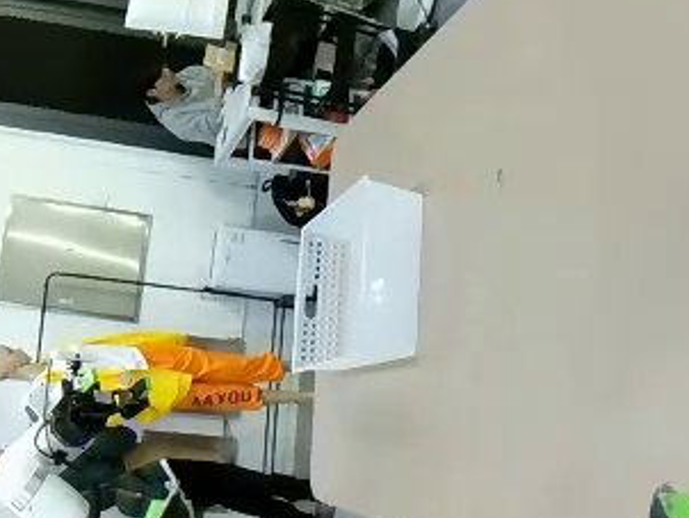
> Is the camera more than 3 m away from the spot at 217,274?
Yes
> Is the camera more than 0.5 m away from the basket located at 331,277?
Yes
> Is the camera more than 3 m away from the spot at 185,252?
Yes
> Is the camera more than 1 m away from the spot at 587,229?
No
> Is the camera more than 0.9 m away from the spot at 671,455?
No
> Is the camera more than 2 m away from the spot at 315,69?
Yes
